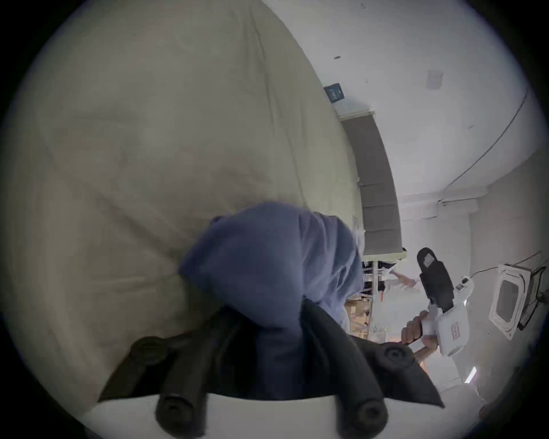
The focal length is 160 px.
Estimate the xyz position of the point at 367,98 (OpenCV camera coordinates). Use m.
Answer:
(0.751, -0.995, 0.934)

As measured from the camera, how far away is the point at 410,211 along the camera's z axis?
262.9cm

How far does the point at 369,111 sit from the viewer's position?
106.9 centimetres

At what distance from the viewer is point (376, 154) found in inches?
39.97

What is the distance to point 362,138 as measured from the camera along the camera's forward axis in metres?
1.070

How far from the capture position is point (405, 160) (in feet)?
5.705

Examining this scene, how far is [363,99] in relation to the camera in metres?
0.953

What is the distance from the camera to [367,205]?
101.8cm

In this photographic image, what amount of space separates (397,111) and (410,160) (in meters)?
1.144

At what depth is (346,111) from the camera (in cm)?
113.5

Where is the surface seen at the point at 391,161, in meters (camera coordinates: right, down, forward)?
(1.656, -0.844, 1.825)

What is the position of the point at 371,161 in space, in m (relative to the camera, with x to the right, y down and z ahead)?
(0.721, -0.445, 1.030)

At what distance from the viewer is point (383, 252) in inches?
37.79

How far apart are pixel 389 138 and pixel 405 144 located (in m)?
0.307

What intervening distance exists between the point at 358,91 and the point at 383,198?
0.858 metres

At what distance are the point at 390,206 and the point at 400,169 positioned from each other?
63.48 inches

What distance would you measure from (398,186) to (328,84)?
223.3cm
